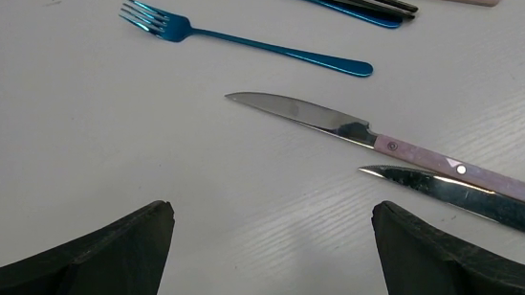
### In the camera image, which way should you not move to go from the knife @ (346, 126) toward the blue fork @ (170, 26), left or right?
Right.

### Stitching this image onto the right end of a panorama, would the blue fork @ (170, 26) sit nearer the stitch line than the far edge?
Yes.

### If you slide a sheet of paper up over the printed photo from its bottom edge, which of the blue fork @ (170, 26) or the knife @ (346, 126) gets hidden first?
The knife.

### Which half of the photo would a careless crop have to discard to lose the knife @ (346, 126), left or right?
Right.

